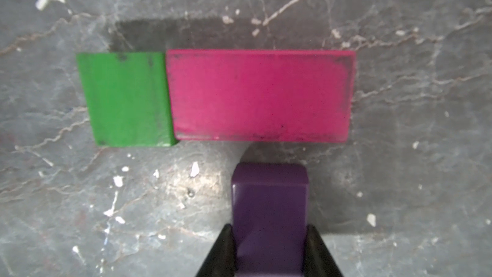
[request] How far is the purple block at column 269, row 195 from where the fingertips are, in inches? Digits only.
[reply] 1.1
